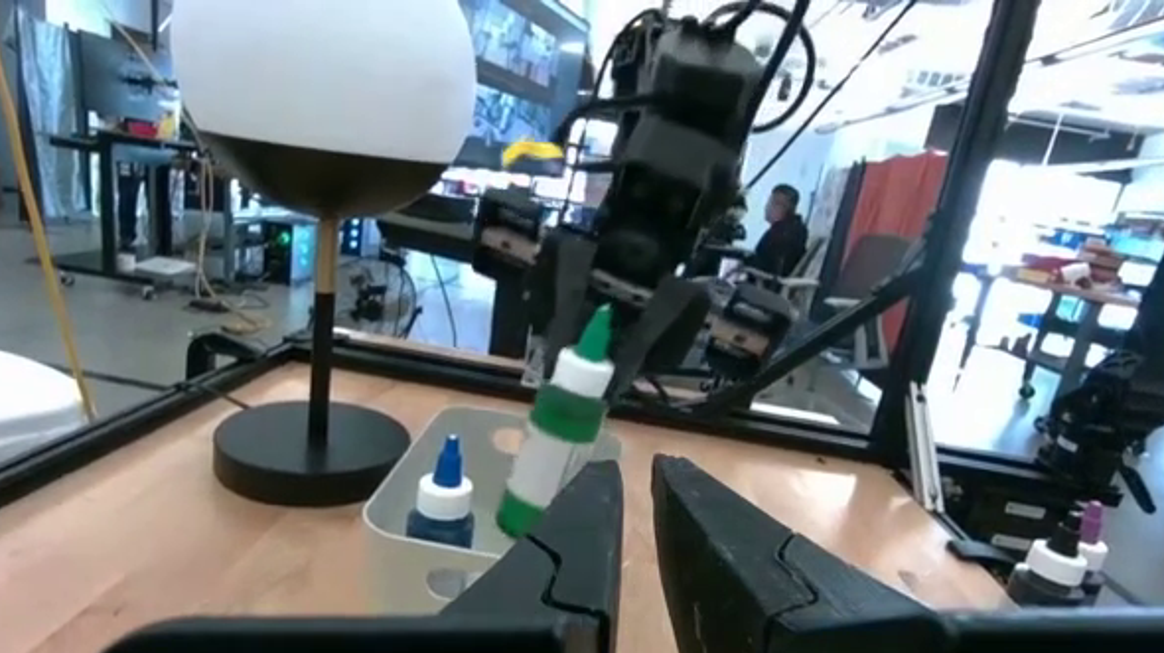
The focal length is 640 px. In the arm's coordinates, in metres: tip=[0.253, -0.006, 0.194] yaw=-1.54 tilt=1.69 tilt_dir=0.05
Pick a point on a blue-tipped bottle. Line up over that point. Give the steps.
Blue-tipped bottle: at (444, 496)
Spot straight below the gripper: below the image
Error right in the image ≈ -0.054 m
Error up in the image ≈ 0.169 m
Image right, in the arm's axes = (cos(yaw), sin(yaw)) = (cos(-1.54), sin(-1.54)) = (0.031, -1.000)
Image up, in the arm's axes = (-sin(yaw), cos(yaw)) = (1.000, 0.031)
Move = error right × image right + error up × image up = -0.054 × (0.031, -1.000) + 0.169 × (1.000, 0.031) = (0.167, 0.059) m
Target = tip + move = (0.253, -0.006) + (0.167, 0.059) = (0.420, 0.053) m
Length of the move = √(0.167² + 0.059²) = 0.177 m
Lined up to begin with (within 0.02 m)? 0.177 ≥ 0.02, so no
